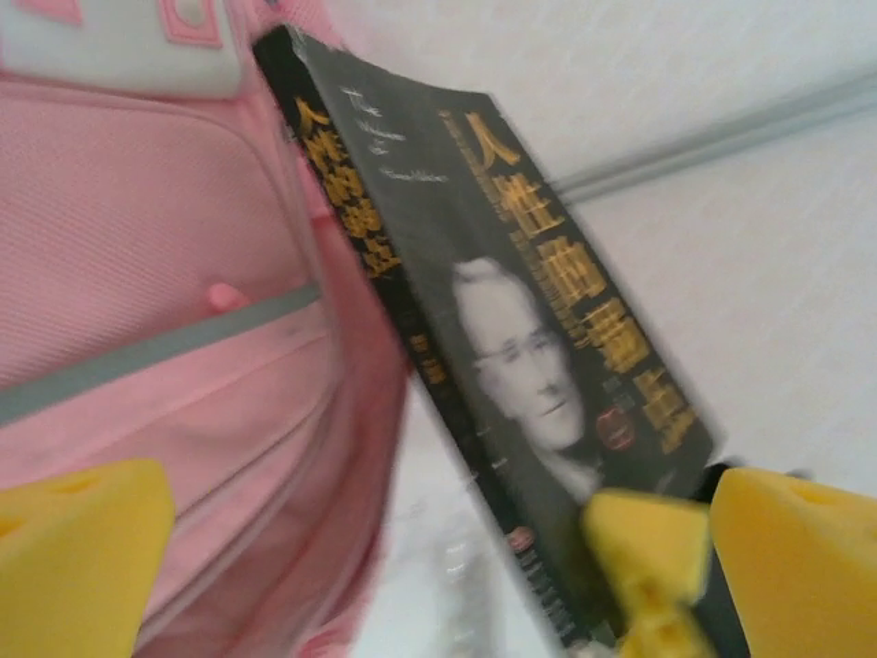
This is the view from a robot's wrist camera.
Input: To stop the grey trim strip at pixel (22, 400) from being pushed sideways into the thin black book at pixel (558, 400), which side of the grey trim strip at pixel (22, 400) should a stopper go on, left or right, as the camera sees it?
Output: Right.
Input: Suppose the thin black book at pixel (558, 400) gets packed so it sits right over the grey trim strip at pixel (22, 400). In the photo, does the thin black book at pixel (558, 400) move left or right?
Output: Left.
